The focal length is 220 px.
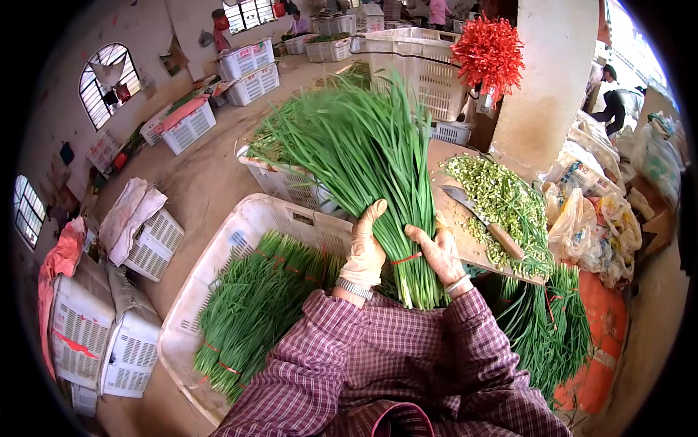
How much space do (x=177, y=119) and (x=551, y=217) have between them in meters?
2.94

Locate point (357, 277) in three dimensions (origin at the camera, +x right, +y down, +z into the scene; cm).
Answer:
(0.4, 9.0, 34.4)

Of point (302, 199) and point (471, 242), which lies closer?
point (471, 242)

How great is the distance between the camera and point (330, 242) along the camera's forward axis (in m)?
0.72

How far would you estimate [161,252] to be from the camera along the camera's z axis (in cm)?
90.2

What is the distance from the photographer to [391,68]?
2.439 ft

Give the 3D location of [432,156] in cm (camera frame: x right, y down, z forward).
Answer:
(24.8, -20.3, 67.1)

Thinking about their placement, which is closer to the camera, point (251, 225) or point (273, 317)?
point (273, 317)

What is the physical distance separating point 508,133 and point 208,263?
109.8 cm

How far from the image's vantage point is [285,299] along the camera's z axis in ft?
1.91

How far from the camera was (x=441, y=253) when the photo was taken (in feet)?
1.07

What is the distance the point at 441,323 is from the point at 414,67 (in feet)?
2.80

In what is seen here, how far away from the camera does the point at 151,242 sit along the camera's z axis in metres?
0.82

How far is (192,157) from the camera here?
63.42 inches

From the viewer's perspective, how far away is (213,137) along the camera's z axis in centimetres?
181.3

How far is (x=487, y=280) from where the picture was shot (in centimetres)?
73.9

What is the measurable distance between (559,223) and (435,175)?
28.67 inches

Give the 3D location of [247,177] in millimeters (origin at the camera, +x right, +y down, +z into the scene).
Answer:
(-719, -279, 1354)

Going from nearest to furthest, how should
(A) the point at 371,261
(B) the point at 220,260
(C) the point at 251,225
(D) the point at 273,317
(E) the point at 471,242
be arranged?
(A) the point at 371,261, (E) the point at 471,242, (D) the point at 273,317, (B) the point at 220,260, (C) the point at 251,225

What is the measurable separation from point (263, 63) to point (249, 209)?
232.6 centimetres

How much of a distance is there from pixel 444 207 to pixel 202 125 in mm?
2432

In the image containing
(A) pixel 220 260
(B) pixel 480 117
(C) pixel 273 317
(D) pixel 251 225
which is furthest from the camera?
(B) pixel 480 117

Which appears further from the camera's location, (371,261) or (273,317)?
(273,317)
